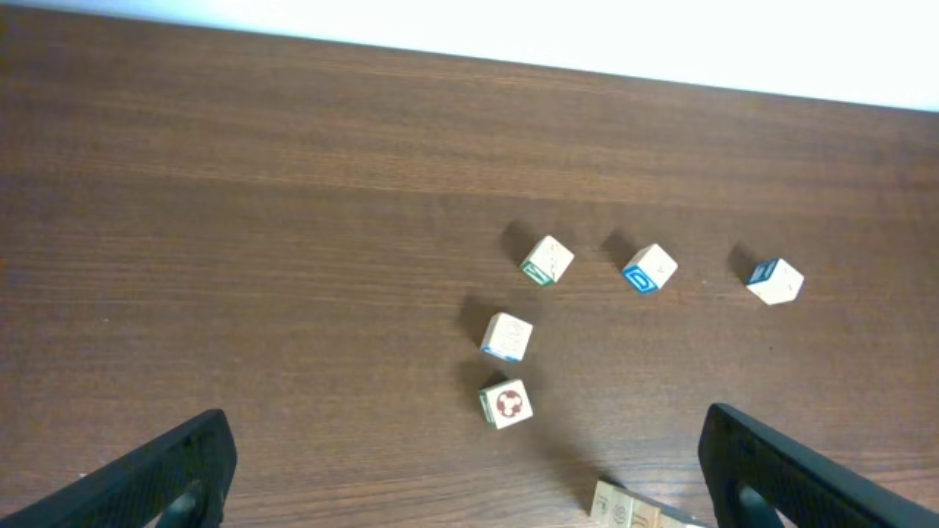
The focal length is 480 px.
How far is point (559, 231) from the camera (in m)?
0.454
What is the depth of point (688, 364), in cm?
44.5
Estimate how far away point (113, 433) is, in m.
0.340
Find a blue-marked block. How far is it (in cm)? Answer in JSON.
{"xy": [649, 267], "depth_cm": 42.7}
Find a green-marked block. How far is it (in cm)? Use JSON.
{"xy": [546, 260], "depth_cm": 40.9}
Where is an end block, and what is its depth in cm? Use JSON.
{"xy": [776, 279], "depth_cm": 45.2}
